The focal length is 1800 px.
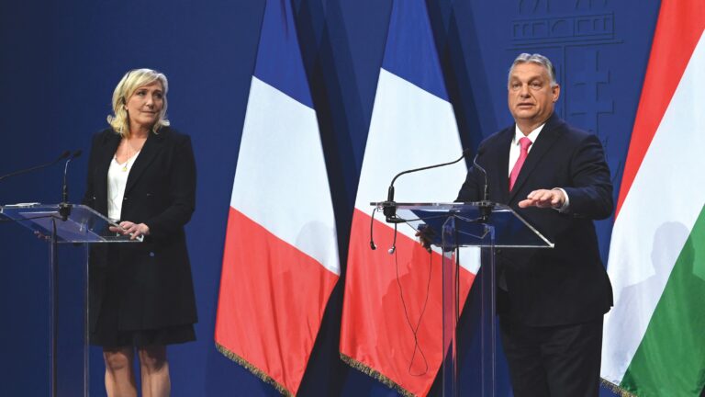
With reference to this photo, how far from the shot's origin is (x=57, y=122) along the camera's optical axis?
10023 millimetres

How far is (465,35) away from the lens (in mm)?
8398

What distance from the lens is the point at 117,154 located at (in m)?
7.25

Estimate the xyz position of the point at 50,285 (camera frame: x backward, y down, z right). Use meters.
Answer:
(-5.99, 0.29, -1.00)

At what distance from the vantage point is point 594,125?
7855mm

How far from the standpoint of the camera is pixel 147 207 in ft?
23.0

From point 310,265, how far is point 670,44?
2.03 meters

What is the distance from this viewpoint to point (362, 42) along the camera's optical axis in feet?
29.0

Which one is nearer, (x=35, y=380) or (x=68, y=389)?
(x=68, y=389)

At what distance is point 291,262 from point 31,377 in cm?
234

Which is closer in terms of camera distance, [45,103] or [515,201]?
[515,201]

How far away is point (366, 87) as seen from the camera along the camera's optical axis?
8.79m

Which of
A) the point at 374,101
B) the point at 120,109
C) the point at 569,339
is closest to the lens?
the point at 569,339

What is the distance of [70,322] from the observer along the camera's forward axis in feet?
20.0

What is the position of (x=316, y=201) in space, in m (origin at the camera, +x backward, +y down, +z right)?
(-8.31, 0.01, -0.17)

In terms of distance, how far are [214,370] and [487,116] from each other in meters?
2.15

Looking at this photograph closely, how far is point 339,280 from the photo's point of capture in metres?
8.70

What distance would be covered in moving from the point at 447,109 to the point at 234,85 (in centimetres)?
175

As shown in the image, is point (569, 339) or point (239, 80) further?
point (239, 80)

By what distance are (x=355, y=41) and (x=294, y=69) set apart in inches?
19.5

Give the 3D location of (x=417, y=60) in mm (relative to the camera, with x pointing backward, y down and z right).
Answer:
(-8117, -623, 292)

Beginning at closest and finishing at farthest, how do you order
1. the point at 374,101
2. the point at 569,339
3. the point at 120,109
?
the point at 569,339 < the point at 120,109 < the point at 374,101

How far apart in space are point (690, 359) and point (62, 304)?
2.45m
